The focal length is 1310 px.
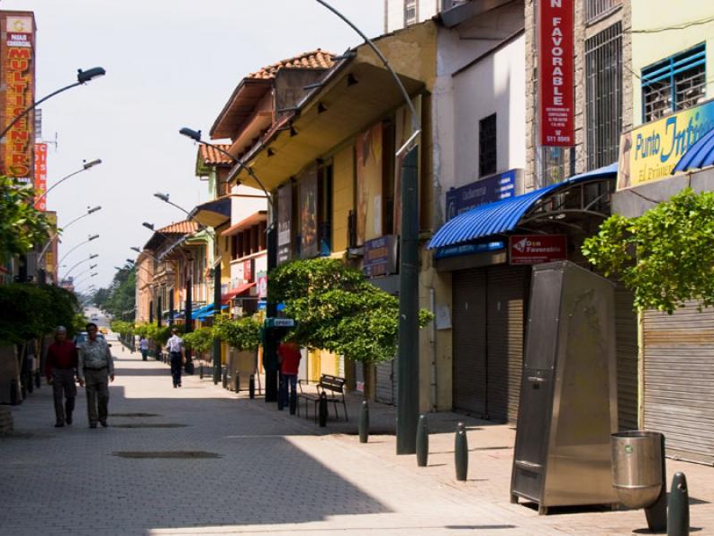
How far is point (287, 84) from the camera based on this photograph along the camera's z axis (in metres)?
42.7

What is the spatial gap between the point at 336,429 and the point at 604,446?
36.9 ft

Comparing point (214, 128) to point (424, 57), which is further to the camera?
point (214, 128)

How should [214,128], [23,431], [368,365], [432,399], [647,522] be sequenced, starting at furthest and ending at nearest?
[214,128] → [368,365] → [432,399] → [23,431] → [647,522]

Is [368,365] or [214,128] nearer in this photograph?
[368,365]

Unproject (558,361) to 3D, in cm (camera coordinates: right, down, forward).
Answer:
(189, 88, 1226)

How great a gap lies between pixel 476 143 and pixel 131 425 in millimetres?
8587

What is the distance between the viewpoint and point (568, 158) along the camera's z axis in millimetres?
20950

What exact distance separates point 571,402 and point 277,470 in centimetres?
523

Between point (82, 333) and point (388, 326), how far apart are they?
46.2 m

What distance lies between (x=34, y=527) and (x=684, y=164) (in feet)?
25.7

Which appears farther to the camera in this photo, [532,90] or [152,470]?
[532,90]

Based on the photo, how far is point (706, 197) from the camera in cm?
972

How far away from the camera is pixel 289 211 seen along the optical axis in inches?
1713

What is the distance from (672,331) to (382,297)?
635 centimetres

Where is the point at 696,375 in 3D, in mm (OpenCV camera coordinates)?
(4361, 1377, 16839)

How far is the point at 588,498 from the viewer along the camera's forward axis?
12334 mm

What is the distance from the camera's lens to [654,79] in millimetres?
17918

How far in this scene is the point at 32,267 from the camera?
44918 millimetres

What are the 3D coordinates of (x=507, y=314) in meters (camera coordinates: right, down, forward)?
(2.76, 0.86, 24.04)

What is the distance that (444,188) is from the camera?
27.0m

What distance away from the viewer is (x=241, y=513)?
12.2 m

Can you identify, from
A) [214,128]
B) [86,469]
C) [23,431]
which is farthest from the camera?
[214,128]
